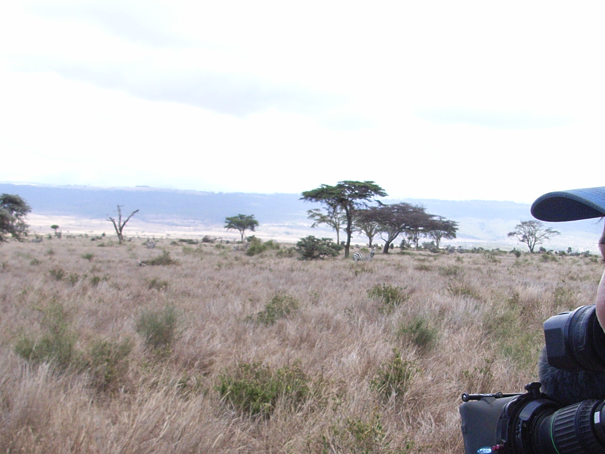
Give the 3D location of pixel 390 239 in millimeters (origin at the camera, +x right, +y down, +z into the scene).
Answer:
(6672, 1041, 43926)

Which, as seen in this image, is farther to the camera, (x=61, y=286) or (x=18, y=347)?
(x=61, y=286)

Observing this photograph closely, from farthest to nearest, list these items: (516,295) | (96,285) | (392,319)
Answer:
(96,285) > (516,295) > (392,319)

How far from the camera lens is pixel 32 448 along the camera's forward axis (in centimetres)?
363

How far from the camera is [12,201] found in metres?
21.8

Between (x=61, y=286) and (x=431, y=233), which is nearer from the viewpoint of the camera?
(x=61, y=286)

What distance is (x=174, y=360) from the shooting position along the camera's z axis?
19.9 ft

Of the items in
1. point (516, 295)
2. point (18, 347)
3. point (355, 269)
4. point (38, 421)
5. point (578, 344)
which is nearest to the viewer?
point (578, 344)

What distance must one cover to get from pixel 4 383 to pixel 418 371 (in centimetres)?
335

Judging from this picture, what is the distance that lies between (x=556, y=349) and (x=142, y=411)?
3239 millimetres

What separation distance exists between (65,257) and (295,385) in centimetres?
2395

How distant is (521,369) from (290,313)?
12.8 feet

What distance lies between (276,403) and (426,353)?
8.31 feet

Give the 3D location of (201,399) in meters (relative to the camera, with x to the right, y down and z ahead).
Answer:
(-0.77, 1.34, 4.54)

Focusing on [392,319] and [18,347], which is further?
[392,319]

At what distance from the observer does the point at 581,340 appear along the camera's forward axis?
1381 mm

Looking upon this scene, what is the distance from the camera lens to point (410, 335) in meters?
6.71

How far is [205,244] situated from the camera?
47380mm

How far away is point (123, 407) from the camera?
447 cm

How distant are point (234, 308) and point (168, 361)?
3371mm

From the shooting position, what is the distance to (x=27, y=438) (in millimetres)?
3781

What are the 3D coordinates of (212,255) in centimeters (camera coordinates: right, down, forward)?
(-444, 154, 3044)

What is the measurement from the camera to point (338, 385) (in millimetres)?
4858
